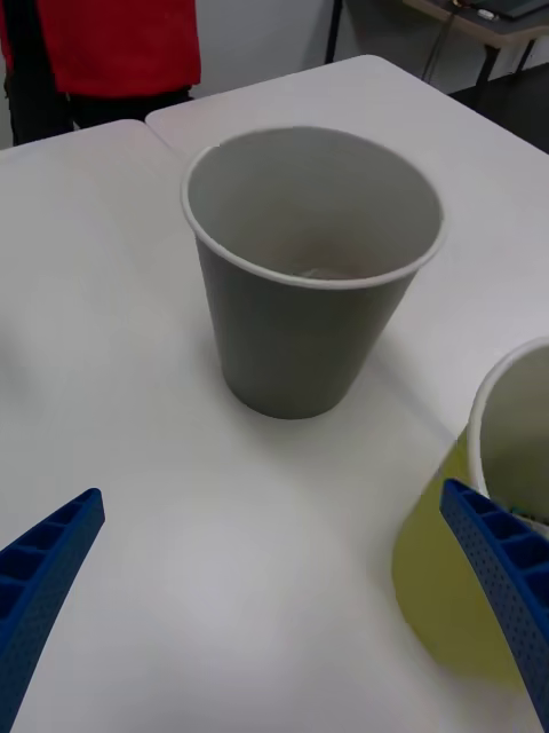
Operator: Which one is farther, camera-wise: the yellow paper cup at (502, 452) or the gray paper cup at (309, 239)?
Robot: The more distant is the gray paper cup.
